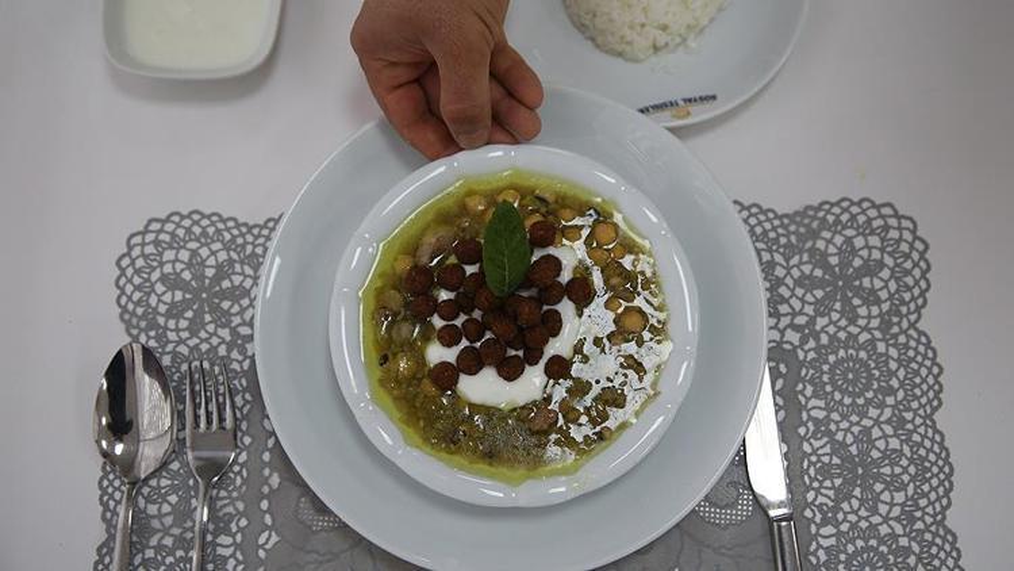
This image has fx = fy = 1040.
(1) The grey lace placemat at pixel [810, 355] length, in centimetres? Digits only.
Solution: 48.6
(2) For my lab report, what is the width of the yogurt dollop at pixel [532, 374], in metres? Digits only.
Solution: 0.094
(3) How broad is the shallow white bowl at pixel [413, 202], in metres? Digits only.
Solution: 0.199
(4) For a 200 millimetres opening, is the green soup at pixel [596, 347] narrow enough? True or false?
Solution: true
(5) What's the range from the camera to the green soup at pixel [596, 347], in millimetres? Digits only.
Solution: 569
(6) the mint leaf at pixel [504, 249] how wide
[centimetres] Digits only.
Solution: 2.4
